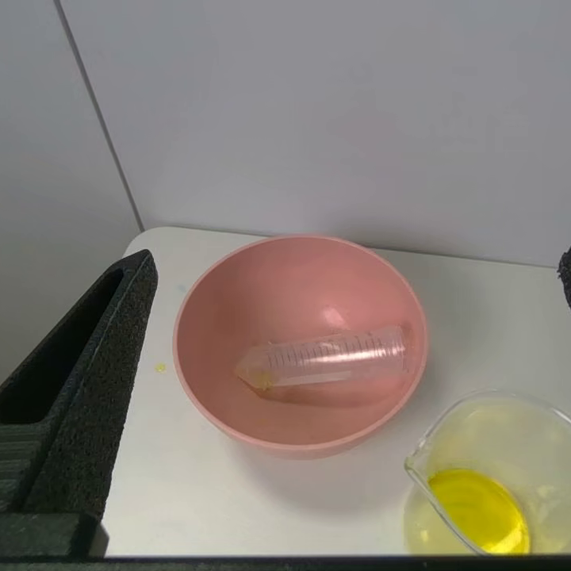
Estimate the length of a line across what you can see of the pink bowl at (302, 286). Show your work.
Physical span ≈ 14.6 cm
Edges: (217, 426), (383, 260)
Span in pixels = √((383 - 217)² + (426 - 260)²) = 235 px
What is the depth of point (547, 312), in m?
0.404
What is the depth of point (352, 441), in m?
0.261
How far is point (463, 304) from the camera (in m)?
0.408
